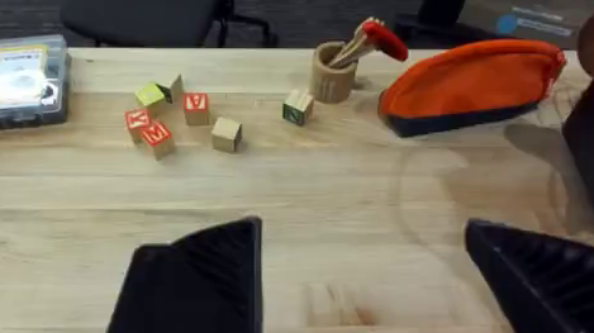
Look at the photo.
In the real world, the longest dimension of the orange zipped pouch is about 23cm.
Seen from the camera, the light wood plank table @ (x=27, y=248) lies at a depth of 52cm.
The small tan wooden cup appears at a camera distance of 59cm.
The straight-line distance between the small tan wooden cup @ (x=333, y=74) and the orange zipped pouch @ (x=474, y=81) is 17cm.
